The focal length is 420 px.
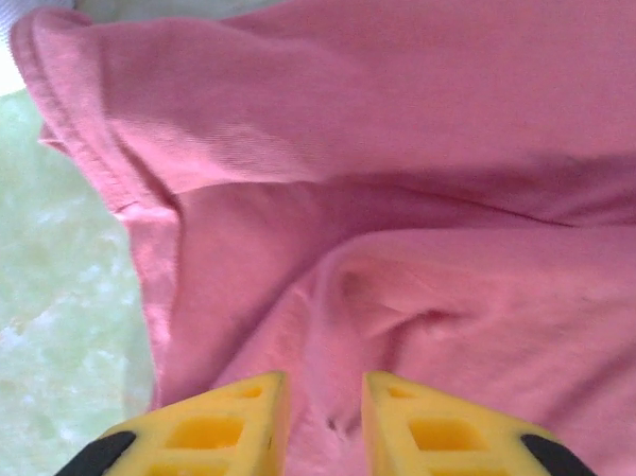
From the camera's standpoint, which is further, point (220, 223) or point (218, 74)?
point (220, 223)

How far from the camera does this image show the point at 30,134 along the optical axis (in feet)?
0.646

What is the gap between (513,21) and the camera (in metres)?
0.149

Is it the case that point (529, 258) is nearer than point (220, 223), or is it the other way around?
point (529, 258)

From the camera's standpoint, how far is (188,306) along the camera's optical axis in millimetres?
192

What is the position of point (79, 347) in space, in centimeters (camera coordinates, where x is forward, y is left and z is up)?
(20.9, 12.0, -5.5)

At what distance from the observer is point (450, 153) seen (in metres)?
0.160

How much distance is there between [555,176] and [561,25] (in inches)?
2.09

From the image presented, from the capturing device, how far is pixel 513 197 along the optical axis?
0.514ft

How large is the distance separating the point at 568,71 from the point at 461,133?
0.137 feet

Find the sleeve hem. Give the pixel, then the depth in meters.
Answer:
(97, 151), 0.161 meters

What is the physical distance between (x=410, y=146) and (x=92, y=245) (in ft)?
0.503

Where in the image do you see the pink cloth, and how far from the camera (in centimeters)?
(405, 193), 16.3 centimeters

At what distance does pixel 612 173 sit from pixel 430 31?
8.4 centimetres

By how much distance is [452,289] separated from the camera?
15.7cm

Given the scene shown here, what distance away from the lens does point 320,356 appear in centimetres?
16.1

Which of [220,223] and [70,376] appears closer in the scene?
[220,223]

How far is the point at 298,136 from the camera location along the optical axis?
0.535 feet

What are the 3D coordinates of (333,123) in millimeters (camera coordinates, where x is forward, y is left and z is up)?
(165, -6, 45)
